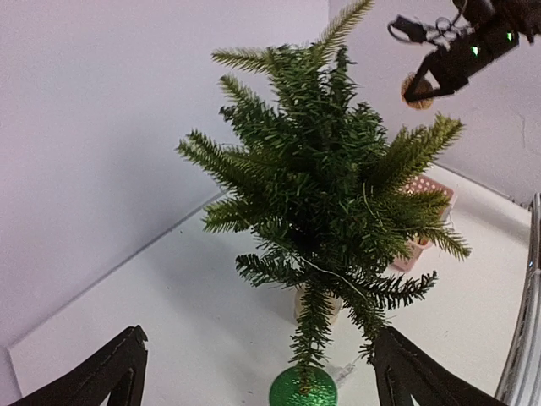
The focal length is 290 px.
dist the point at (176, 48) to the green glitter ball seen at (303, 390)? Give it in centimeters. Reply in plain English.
The distance from the point at (176, 48) to the green glitter ball seen at (303, 390) is 55.5cm.

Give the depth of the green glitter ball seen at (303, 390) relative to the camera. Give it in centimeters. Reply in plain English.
The depth of the green glitter ball seen at (303, 390) is 23.9cm.

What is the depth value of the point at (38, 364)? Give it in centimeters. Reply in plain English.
The estimated depth of the point at (38, 364) from the camera is 36.7cm.

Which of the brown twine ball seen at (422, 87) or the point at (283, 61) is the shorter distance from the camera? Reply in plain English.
Checking the brown twine ball seen at (422, 87) against the point at (283, 61), the one with less depth is the point at (283, 61).

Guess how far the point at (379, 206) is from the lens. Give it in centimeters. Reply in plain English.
The photo places the point at (379, 206) at a depth of 21.9cm.

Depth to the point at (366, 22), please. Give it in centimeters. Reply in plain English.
The estimated depth of the point at (366, 22) from the camera is 67.8cm.

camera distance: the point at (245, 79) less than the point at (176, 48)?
Nope

